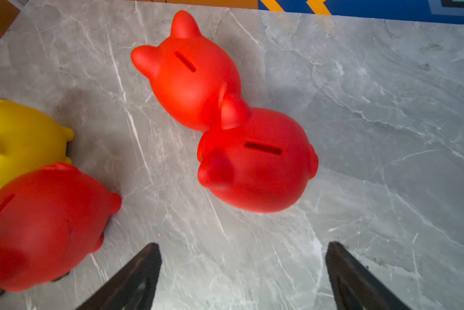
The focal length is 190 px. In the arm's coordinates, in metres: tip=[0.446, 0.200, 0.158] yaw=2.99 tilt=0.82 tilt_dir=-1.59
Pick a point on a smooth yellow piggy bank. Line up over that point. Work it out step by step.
Smooth yellow piggy bank: pixel (26, 140)
Spot straight below the gripper: (261, 233)
Offset right in the picture ≈ -0.291 m
Offset up in the picture ≈ 0.100 m
Picture right, in the arm's axes = (cos(yaw), sin(yaw)) = (cos(2.99), sin(2.99)) = (-0.989, 0.151)
Picture up, in the arm's axes = (-sin(yaw), cos(yaw)) = (-0.151, -0.989)
Move = offset right * picture right + offset up * picture up = -0.291 * (-0.989, 0.151) + 0.100 * (-0.151, -0.989) = (0.273, -0.143) m
Target = tip + move = (0.446, 0.200) + (0.273, -0.143) = (0.719, 0.057) m
Length of the move = sqrt(0.273^2 + (-0.143)^2) = 0.308 m
Lined up before the move (within 0.02 m)? 0.308 >= 0.02, so no
